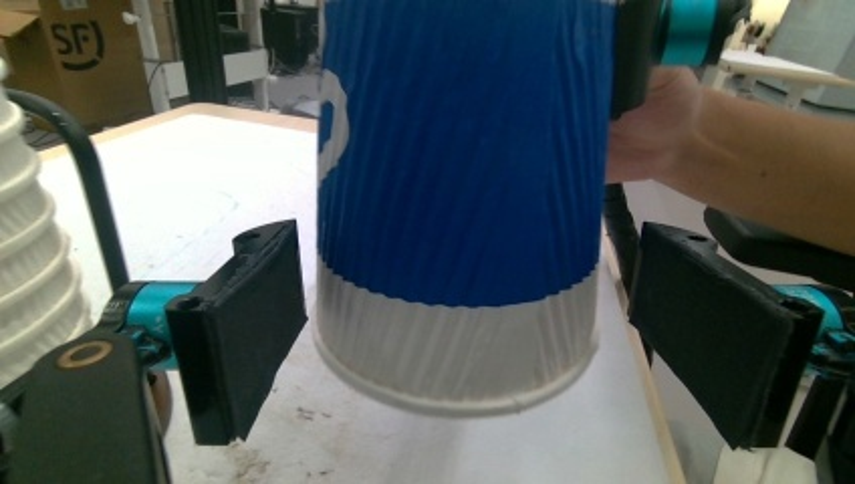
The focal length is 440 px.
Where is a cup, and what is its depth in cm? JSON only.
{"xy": [458, 202], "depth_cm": 7.8}
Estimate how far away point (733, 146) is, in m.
0.24
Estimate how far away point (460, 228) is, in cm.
8.0
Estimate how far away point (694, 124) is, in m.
0.23
